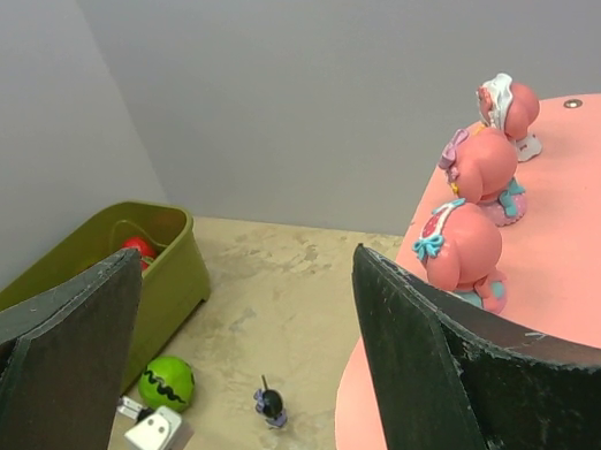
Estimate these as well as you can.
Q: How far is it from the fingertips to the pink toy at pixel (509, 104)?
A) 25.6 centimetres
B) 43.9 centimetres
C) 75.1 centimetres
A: A)
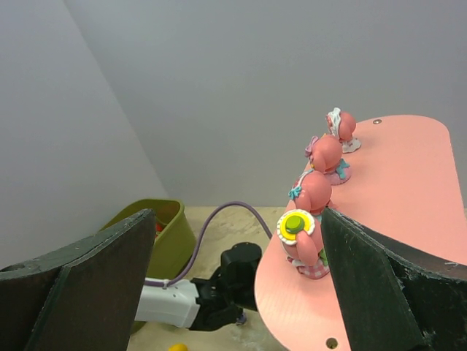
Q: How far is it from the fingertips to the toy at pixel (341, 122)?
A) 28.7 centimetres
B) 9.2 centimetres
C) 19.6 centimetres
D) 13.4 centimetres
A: A)
